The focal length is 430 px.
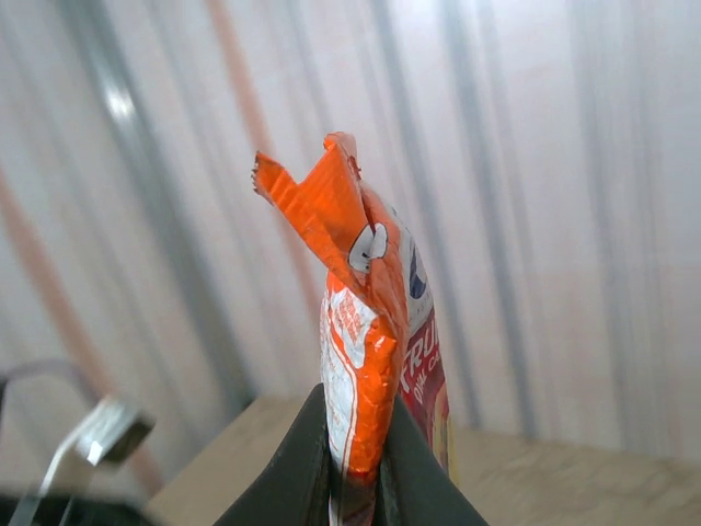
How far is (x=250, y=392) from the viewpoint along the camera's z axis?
102.0 centimetres

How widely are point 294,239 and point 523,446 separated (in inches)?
19.58

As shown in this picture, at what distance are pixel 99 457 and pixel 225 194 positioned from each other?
0.581 m

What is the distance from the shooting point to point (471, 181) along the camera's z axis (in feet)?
1.853

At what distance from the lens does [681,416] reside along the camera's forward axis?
1.772ft

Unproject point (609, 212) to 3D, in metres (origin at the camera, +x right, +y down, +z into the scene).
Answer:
(0.302, -0.056, 0.495)

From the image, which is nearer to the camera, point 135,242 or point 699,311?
point 699,311

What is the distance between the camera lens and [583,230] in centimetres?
51.7

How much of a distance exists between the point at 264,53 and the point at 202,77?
5.75 inches

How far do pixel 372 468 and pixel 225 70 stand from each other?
0.744 m

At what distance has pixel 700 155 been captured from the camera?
43.3cm

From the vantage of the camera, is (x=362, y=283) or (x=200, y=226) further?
(x=200, y=226)

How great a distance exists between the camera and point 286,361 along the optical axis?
91.5 cm

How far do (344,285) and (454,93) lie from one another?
0.524 m

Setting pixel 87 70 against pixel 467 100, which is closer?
pixel 467 100

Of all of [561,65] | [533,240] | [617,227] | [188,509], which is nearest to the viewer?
[561,65]

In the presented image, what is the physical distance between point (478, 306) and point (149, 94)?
70.5 centimetres

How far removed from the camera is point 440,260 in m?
0.633

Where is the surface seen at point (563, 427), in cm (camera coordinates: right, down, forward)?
(31.8, 24.7, 63.1)

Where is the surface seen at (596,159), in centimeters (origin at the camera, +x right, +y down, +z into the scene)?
(27.9, -11.3, 48.1)

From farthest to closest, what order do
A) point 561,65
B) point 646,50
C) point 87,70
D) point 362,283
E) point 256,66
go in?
point 87,70, point 256,66, point 561,65, point 646,50, point 362,283

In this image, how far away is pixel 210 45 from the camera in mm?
694

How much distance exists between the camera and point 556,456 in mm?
619
